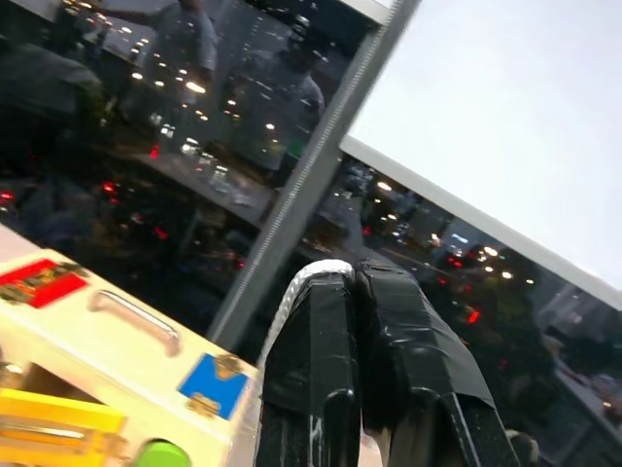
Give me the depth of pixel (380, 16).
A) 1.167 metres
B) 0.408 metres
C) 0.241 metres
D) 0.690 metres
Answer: D)
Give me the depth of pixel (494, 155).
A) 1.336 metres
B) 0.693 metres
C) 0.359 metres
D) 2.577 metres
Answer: B)
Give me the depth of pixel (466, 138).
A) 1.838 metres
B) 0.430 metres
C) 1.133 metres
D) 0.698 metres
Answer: D)
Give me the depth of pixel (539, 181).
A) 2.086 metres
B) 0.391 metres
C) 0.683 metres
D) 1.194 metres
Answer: C)
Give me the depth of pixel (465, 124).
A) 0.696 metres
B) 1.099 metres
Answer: A)
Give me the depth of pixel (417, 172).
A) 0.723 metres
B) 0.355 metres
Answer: A)
